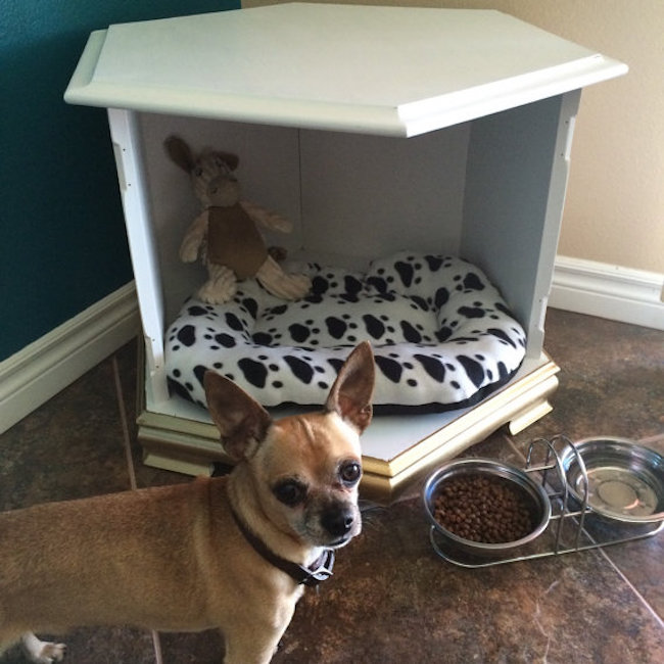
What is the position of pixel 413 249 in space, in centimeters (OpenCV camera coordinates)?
(20, -20, 174)

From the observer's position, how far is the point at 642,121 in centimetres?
154

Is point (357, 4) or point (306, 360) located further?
point (357, 4)

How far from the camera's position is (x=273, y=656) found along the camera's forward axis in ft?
3.25

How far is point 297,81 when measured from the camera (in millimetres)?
1030

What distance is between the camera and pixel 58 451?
1348 mm

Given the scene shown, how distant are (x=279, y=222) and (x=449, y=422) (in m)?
0.63

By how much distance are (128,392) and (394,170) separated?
787 millimetres

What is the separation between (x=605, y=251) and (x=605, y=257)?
0.02 metres

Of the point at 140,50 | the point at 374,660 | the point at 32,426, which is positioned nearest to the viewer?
the point at 374,660

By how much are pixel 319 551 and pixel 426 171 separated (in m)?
1.01

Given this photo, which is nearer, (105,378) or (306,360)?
(306,360)

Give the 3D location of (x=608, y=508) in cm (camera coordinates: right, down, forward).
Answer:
(46, 30, 119)

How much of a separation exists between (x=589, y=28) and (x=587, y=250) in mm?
502

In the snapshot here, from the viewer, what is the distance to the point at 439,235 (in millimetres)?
1699

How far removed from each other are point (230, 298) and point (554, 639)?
885 millimetres

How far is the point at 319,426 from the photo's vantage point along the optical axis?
0.84 metres

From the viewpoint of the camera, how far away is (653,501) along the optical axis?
120 centimetres

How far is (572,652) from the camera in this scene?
0.99 meters

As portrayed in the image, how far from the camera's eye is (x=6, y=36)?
1.24 metres

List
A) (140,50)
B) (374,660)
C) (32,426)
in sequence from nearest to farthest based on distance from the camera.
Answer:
1. (374,660)
2. (140,50)
3. (32,426)

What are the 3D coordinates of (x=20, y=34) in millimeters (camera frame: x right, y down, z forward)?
(-553, -529, 1260)

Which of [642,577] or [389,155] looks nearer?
[642,577]
